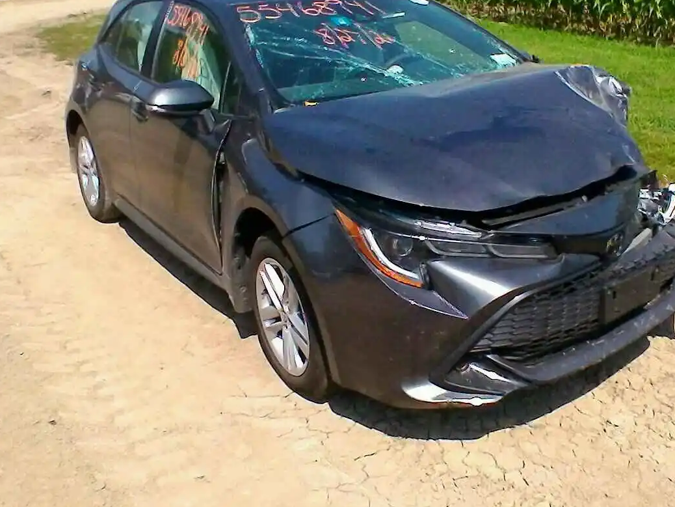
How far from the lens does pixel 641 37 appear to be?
42.4ft

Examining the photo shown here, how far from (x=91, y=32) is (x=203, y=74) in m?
14.8

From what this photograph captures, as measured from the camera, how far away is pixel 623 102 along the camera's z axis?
154 inches

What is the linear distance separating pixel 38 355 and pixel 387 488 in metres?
1.99

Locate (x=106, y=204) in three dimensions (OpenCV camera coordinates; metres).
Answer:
(-1.56, -0.34, 5.74)

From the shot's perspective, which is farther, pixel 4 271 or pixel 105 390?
pixel 4 271

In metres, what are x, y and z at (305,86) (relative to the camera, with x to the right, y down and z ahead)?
(-0.15, -0.75, 3.75)

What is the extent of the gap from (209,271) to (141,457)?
42.4 inches

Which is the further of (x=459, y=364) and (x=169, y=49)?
(x=169, y=49)

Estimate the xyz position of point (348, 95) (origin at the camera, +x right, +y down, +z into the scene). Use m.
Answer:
(0.05, -0.71, 3.73)

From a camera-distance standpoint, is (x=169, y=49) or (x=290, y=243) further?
(x=169, y=49)

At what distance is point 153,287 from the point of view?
479 cm

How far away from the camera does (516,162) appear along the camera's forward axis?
3.04m

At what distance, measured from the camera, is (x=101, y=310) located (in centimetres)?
457

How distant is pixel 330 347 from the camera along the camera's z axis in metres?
3.19

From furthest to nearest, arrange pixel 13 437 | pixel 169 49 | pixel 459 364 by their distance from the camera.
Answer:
1. pixel 169 49
2. pixel 13 437
3. pixel 459 364

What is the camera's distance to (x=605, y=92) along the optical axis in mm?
3819

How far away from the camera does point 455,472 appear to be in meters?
3.07

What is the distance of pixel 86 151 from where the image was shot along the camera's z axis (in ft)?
19.5

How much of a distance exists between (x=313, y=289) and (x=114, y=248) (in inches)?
105

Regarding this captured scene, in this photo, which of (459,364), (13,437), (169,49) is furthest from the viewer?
(169,49)

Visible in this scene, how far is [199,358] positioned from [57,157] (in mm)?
4495

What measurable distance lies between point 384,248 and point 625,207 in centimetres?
95
